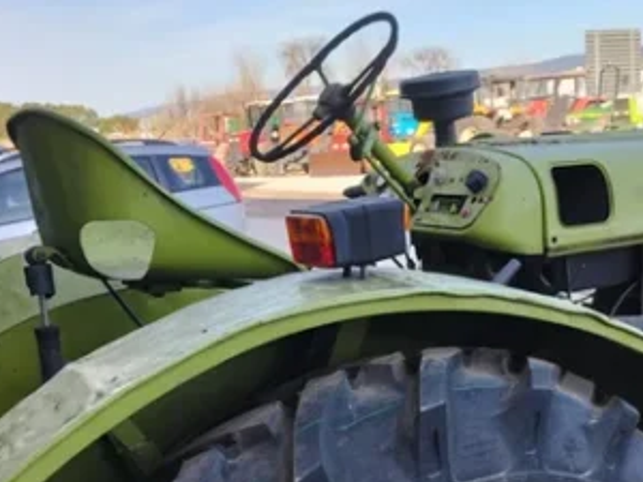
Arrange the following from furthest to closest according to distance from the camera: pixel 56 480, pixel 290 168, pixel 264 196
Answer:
1. pixel 290 168
2. pixel 264 196
3. pixel 56 480

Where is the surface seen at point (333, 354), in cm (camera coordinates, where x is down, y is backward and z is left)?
(18, -168, -2)

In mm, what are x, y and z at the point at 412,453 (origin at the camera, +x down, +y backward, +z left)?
(295, -1470, -126)

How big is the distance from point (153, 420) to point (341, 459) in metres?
0.43

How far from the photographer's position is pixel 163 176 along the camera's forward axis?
9402 mm

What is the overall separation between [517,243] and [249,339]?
1.28 metres

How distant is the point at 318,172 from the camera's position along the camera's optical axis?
96.1 ft

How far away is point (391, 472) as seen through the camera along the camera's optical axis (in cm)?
144

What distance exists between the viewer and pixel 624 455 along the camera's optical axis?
5.45 ft

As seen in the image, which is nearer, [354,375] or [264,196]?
[354,375]

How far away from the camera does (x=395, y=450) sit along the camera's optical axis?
1.47 meters

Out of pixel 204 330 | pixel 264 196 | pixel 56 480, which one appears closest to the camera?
pixel 204 330

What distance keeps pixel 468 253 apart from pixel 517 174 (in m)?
0.26

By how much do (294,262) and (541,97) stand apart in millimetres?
30444

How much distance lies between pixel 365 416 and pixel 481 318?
0.37 metres

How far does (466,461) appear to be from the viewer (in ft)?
4.89

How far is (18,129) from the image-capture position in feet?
6.29

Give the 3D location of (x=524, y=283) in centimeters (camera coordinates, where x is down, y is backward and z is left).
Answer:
(11, -269, -51)

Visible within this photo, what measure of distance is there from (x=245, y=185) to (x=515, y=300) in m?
27.8

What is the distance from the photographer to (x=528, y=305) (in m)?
1.60

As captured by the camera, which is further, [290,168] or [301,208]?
[290,168]

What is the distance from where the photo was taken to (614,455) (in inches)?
65.0
